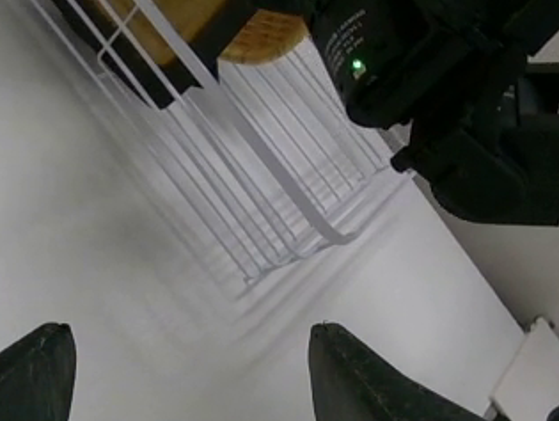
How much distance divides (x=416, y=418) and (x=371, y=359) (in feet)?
0.094

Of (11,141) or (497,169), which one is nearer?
(497,169)

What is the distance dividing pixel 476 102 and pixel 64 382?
247mm

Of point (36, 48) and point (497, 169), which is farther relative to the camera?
point (36, 48)

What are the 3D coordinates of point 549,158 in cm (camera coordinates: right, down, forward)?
(12.7, -2.4, 34.2)

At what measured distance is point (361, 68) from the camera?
0.337 meters

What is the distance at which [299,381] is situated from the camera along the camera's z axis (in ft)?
1.728

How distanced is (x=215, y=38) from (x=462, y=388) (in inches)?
15.75

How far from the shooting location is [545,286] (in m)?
0.825

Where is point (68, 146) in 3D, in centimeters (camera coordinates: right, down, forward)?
(-15.5, -4.7, 50.0)

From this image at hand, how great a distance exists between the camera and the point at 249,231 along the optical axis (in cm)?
54.5

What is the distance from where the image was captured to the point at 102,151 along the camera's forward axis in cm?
51.8

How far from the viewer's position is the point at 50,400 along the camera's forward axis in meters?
0.124

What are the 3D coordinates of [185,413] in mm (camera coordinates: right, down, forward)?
(-62, 133, 444)

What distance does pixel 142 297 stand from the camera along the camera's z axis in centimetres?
47.1

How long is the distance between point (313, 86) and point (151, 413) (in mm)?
454

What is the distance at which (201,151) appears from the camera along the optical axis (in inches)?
22.75

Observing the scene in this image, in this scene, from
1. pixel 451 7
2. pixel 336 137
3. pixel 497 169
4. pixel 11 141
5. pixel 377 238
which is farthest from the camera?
pixel 336 137

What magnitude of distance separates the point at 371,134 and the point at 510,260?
22.1 centimetres

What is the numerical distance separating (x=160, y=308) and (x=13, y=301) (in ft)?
0.353

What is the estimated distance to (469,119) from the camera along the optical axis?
1.082 ft

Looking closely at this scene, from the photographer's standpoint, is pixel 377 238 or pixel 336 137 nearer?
pixel 377 238

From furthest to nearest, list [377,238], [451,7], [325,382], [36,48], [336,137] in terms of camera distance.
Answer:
[336,137], [377,238], [36,48], [451,7], [325,382]
